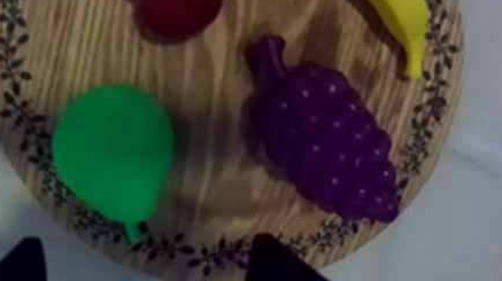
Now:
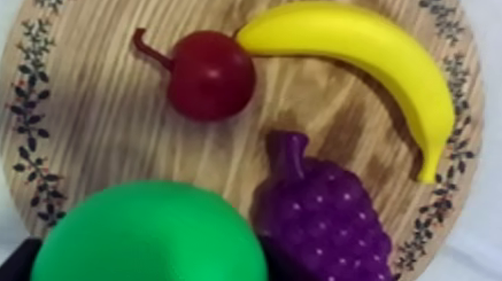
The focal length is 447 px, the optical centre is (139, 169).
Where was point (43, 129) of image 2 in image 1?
[25, 71]
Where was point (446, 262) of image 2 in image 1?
[451, 165]
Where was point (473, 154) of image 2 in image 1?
[457, 48]
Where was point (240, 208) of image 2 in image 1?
[231, 125]
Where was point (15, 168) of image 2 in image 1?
[3, 115]
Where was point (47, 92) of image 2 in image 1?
[26, 36]
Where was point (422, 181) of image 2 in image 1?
[410, 79]
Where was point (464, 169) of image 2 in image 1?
[451, 64]
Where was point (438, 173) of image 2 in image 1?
[425, 70]
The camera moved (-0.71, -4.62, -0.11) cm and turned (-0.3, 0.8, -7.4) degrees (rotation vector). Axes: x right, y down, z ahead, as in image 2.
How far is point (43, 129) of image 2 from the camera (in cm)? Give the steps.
In image 1: (25, 71)
Lens distortion: small
With the camera's turn undone = (25, 71) rotated by (0.3, -0.8, 7.4) degrees = (32, 54)
Parallax in y = 54 − 129 = -75 px
Pixels from centre = 54 − 169 = -115 px
Depth = (focal length × move down − pixels from centre × move ahead) / parallax = (447 × (-4.62) − (-115) × (-0.11)) / (-75) = (-2065.14 − 12.65) / (-75) = -2077.79 / (-75) = 27.7 cm
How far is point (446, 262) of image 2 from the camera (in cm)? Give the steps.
In image 1: (451, 165)
Lens distortion: too large to triangulate
Depth ≈ 27.9 cm
